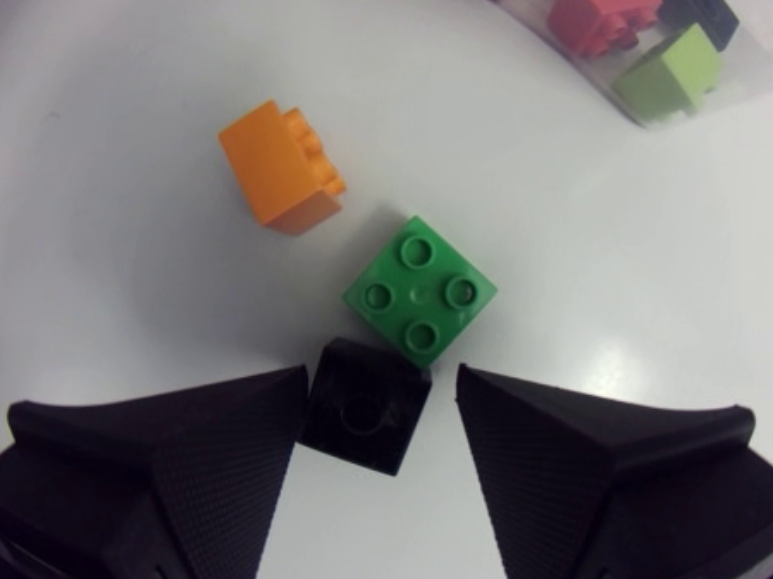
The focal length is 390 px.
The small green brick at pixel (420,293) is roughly 3.1 cm across.
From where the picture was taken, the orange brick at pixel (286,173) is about 9.8 cm away.
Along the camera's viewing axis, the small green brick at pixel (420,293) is 10.7 cm out.
